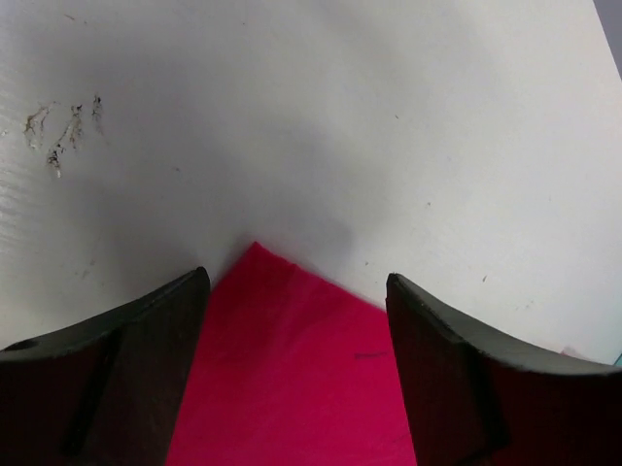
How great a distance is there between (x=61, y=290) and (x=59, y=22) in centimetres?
8.2

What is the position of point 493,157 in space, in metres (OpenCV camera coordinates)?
(0.099, -0.042, 0.203)

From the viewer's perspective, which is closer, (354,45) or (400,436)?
(354,45)

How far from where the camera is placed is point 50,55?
0.101 m

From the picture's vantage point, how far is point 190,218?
13.9 cm

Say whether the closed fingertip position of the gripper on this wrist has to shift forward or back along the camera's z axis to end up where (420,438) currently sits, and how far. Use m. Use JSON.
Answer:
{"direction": "back", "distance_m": 0.047}

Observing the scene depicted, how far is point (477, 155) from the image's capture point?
19.7 cm

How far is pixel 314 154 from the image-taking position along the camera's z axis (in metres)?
0.152

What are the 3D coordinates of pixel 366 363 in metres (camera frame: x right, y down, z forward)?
(0.035, 0.077, 0.228)

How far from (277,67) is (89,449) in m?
0.119

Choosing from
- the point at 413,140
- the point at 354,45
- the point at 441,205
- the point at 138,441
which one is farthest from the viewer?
the point at 441,205

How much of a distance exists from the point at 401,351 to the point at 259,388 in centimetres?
10.0

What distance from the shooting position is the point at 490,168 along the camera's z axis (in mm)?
207

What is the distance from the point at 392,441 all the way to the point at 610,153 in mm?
260

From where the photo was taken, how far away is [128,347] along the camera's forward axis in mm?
88

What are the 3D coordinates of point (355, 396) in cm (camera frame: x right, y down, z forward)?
(2.9, 10.1, 23.8)

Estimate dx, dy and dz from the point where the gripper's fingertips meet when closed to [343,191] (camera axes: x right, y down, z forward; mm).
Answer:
(21, -37, 17)

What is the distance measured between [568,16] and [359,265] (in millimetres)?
159

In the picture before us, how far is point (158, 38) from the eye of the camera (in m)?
0.110

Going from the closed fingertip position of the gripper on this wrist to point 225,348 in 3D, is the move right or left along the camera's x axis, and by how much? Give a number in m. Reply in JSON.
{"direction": "left", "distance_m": 0.032}

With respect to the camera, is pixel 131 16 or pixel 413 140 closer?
pixel 131 16

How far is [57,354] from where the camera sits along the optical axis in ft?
0.218

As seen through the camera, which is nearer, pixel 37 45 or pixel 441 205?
pixel 37 45

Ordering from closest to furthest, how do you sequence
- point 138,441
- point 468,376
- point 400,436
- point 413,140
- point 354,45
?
point 468,376 < point 138,441 < point 354,45 < point 413,140 < point 400,436

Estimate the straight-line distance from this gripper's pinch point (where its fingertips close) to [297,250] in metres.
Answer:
0.022

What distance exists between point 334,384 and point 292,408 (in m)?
0.028

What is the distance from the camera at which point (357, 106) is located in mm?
151
